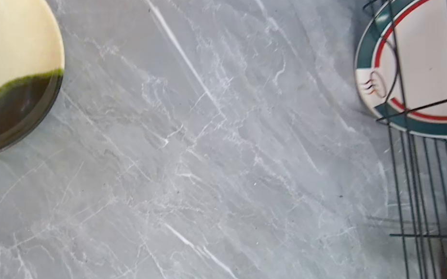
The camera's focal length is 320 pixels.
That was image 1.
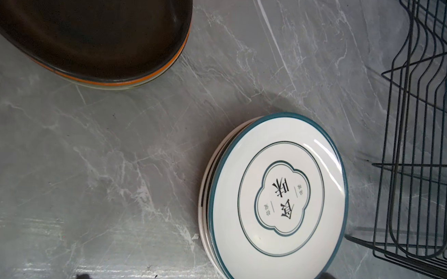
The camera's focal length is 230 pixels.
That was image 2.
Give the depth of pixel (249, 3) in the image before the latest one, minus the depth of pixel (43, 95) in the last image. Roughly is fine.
202 millimeters.
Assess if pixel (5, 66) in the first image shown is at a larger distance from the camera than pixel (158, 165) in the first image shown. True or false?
False.
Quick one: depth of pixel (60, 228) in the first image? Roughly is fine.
214 millimeters.
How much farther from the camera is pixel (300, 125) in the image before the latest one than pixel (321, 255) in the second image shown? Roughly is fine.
110 millimeters.
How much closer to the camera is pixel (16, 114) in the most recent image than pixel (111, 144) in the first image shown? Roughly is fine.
83 millimeters.
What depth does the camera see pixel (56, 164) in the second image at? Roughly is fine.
178 millimeters.
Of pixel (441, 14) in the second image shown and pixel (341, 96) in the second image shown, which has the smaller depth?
Pixel (341, 96) in the second image shown.
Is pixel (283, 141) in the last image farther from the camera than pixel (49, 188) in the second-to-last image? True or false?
True.
